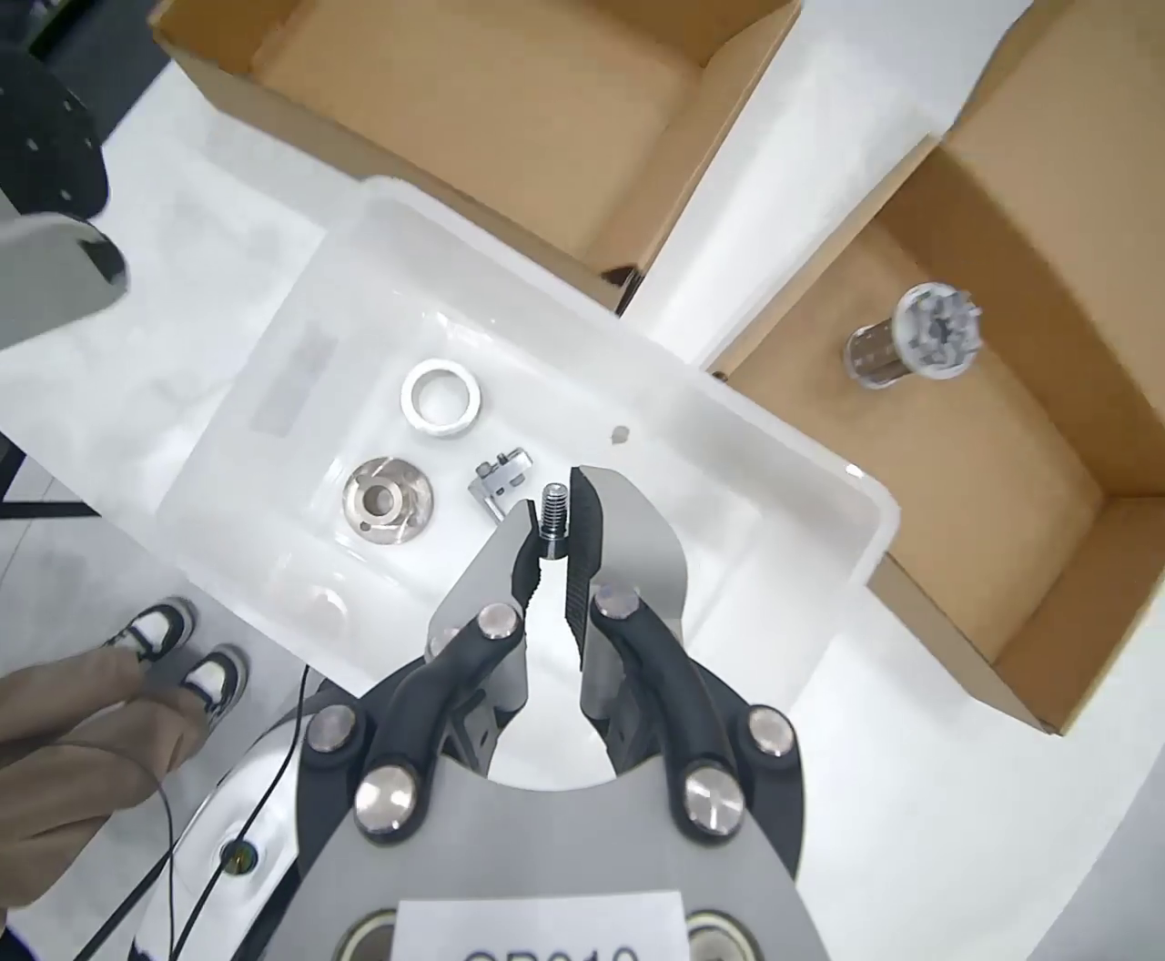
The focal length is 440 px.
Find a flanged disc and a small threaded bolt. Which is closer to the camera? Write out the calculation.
Flanged disc: pixel (387, 497), depth ≈ 27.3 cm
Small threaded bolt: pixel (551, 531), depth ≈ 11.1 cm
Depths: 11.1 < 27.3
Closer to the camera: small threaded bolt
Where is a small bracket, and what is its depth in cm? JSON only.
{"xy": [498, 478], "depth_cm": 26.9}
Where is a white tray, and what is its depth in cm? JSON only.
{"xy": [820, 511], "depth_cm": 23.3}
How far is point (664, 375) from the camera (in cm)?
20.9
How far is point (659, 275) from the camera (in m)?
0.295
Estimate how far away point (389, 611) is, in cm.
28.2
